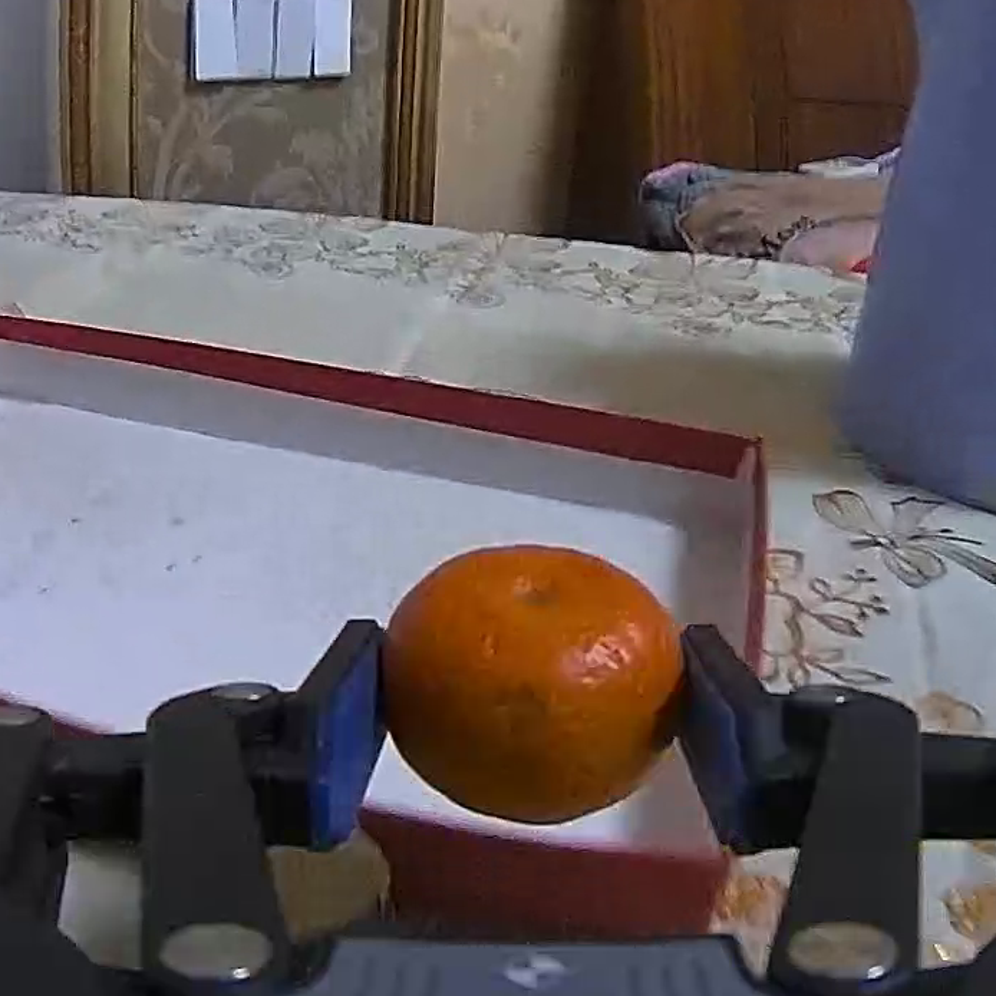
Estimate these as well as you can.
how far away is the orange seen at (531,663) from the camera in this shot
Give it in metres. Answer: about 0.120 meters
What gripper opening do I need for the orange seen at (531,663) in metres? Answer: about 0.035 meters
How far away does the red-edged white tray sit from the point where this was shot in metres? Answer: about 0.329 meters
